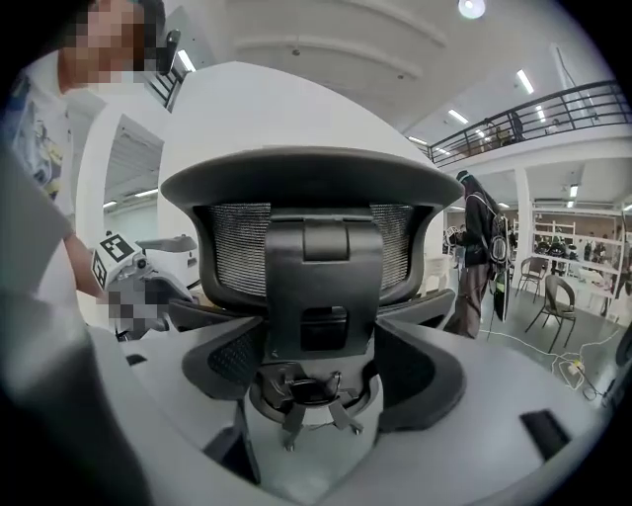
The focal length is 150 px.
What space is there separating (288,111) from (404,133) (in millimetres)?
6300

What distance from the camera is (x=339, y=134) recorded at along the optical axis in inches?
58.55

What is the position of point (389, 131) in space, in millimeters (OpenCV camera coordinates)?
(995, -1613, 1640)

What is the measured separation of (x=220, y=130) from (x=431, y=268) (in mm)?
2885

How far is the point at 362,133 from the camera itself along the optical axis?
155.1 centimetres

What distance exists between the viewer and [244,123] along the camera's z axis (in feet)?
4.186

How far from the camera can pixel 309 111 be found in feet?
4.527

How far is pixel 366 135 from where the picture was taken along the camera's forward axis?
1566 millimetres

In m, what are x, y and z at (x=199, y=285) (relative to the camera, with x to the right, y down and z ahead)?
(-0.917, 0.289, 0.964)

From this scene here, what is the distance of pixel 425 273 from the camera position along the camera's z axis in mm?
1464

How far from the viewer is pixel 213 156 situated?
1.279 metres

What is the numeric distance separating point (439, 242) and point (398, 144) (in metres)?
1.614

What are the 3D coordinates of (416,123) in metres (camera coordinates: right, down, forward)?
(3.739, -4.757, 4.033)

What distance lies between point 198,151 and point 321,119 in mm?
1459

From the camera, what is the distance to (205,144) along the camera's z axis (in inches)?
48.91

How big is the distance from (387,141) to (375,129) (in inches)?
8.82

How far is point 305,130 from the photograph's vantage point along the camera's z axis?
1406 mm
